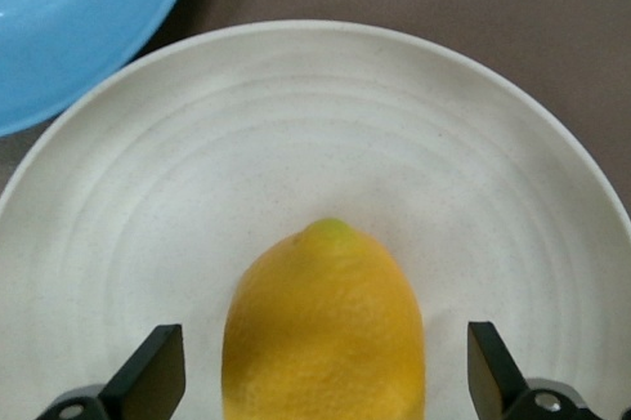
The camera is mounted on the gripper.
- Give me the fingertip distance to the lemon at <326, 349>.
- 4 centimeters.
